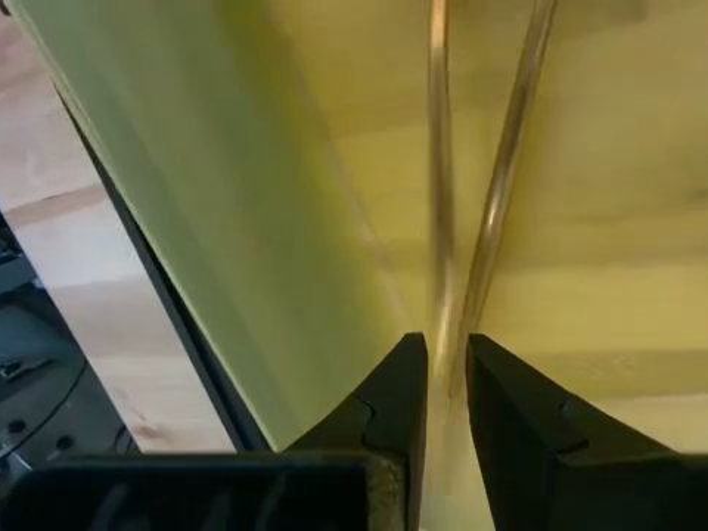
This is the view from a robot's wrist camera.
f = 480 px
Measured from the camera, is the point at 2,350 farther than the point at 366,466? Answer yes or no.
Yes
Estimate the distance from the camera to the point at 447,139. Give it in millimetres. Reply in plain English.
The distance between the camera and the point at 447,139 comes out to 130 mm.
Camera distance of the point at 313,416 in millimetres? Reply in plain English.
The point at 313,416 sits 133 mm from the camera.
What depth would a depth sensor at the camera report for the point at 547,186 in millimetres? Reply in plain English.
The distance from the camera to the point at 547,186 is 123 mm.
